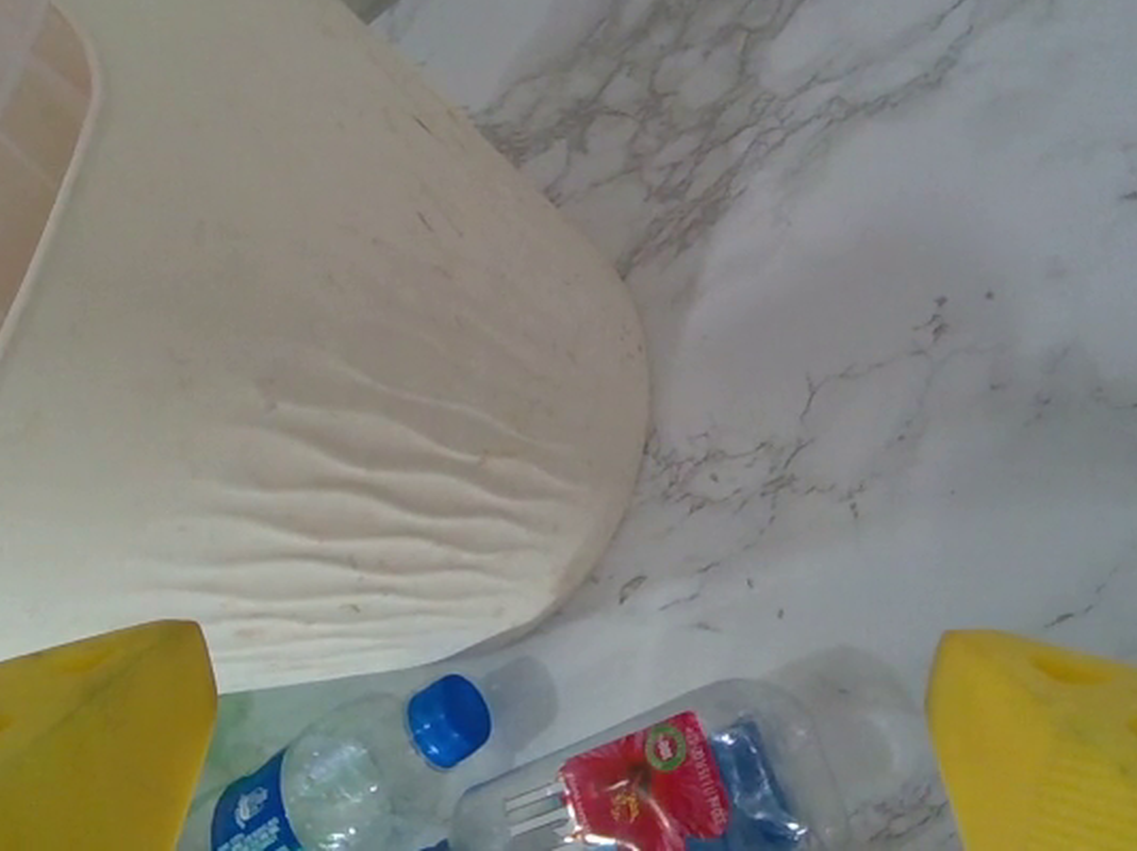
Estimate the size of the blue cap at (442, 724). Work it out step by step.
Real span ≈ 2.8 cm
Edge pixels: (416, 742), (482, 698)
Span in pixels = √((482 − 416)² + (742 − 698)²) = 79 px
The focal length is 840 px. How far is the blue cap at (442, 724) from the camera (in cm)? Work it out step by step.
Distance from the camera = focal length × real span / span in pixels = 840 × 2.8 / 79 = 29.8 cm
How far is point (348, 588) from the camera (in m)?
0.23
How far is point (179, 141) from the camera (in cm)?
15.5
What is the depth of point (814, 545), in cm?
29.5
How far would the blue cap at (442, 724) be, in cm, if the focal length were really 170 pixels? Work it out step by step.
Distance from the camera = focal length × real span / span in pixels = 170 × 2.8 / 79 = 6.0 cm
